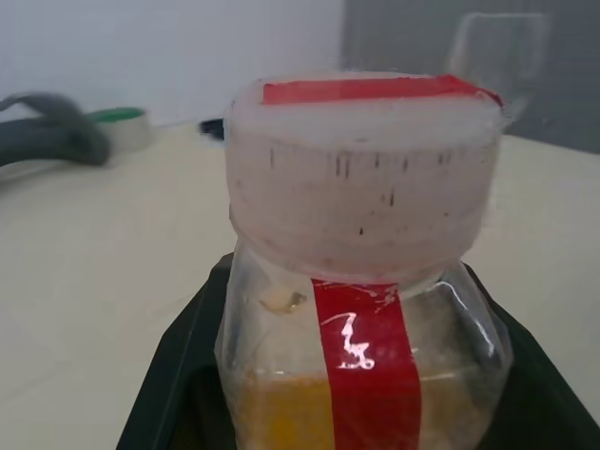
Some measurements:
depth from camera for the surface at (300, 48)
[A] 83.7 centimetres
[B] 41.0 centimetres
[A]
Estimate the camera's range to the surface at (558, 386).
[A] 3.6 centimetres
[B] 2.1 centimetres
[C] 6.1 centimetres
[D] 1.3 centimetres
[C]
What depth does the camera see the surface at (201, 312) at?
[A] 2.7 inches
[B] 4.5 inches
[A]
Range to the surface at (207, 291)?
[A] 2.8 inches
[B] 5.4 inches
[A]
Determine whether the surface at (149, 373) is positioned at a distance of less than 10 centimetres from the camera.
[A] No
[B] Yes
[B]
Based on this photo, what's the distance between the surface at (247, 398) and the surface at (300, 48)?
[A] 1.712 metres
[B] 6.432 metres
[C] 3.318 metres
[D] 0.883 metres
[D]
